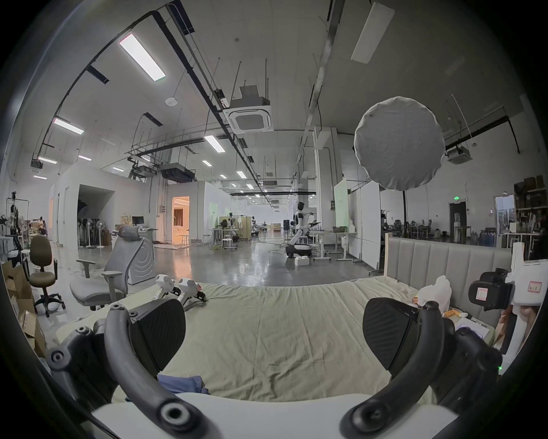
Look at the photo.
- camera to the pale green sheet @ (275, 326) distance pls
- 0.67 m
